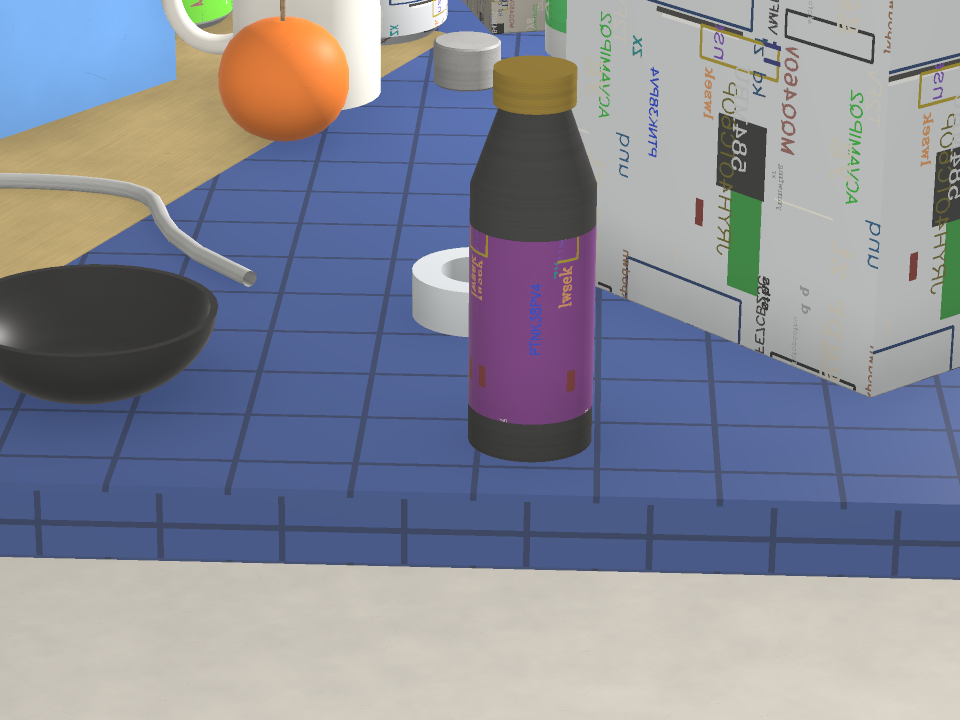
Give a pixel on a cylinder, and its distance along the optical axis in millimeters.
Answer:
[465,60], 1614 millimeters

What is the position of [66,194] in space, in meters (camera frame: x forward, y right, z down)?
(1.467, -0.186, -0.075)

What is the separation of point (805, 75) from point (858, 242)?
6.6 centimetres

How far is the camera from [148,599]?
9.446 feet

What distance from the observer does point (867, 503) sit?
115.9cm

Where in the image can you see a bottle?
[532, 270]

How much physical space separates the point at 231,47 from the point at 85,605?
1410mm

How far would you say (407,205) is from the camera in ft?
4.783

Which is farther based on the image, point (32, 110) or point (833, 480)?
point (32, 110)

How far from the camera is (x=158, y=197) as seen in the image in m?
1.444

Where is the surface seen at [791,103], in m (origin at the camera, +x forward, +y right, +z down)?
(1.245, 0.119, -0.098)

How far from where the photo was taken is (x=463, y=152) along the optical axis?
1.530m

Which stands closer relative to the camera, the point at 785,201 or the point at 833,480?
the point at 833,480

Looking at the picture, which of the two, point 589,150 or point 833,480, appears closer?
point 833,480

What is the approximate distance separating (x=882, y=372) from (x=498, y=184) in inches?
7.36

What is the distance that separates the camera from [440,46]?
1.619 m

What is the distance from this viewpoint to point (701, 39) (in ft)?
4.186

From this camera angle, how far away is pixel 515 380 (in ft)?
3.868

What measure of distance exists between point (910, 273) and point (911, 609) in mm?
1664
